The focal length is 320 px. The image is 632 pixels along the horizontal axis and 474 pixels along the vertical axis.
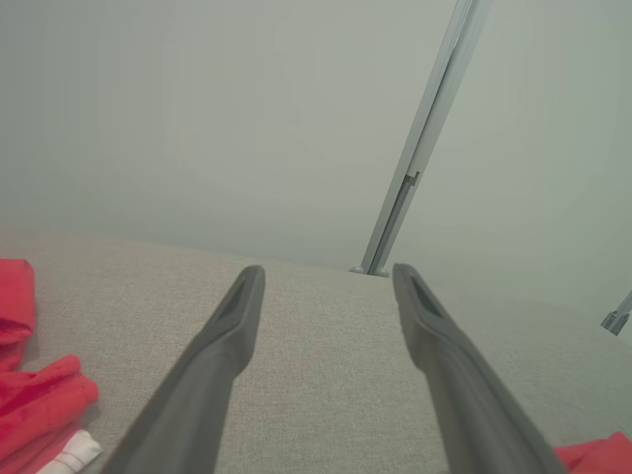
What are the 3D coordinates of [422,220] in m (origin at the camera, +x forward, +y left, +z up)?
(0.783, -0.262, 0.040)

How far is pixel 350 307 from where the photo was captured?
0.379 m

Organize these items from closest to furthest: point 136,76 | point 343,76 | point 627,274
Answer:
point 136,76 → point 343,76 → point 627,274

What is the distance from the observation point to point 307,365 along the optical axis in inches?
10.72

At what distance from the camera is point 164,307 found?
0.300 m

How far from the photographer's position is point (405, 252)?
32.12 inches

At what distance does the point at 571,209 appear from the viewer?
2.708 ft

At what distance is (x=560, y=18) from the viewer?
0.633 meters

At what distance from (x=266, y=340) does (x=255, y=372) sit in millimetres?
38

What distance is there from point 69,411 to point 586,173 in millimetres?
1064

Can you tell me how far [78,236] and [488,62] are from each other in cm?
78.0

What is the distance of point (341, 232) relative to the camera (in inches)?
29.66

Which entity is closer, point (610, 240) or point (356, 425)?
point (356, 425)

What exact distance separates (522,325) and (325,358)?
346 millimetres

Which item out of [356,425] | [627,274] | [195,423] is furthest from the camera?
[627,274]

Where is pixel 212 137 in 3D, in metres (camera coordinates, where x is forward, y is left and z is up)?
(0.619, 0.192, 0.183)

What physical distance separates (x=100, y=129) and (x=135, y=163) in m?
0.075

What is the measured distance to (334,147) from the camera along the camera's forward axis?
0.669 meters

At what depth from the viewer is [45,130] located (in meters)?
0.560

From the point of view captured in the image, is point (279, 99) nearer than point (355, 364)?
No

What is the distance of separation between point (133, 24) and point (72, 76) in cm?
13.0

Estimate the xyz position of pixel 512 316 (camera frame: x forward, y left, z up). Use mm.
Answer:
(479, -306, -124)

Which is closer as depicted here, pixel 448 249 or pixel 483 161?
pixel 483 161
